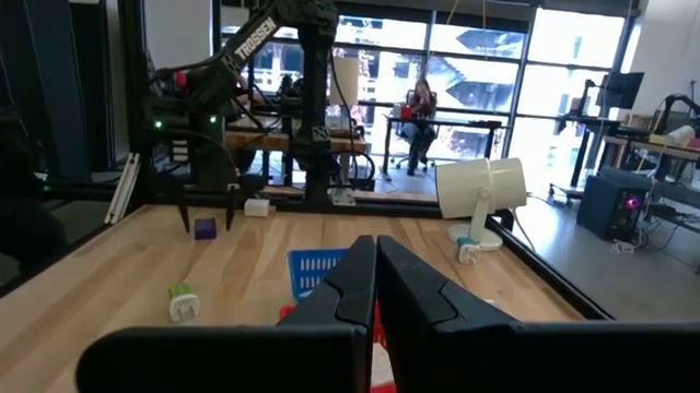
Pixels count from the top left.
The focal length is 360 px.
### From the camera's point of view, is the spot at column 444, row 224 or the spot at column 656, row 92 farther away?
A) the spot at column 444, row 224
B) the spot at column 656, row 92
B) the spot at column 656, row 92

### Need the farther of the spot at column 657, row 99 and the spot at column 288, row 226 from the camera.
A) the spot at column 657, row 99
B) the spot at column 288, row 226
A) the spot at column 657, row 99

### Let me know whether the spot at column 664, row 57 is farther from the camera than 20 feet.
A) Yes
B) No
B) No

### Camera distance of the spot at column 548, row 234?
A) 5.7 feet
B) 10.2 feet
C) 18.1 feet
B) 10.2 feet

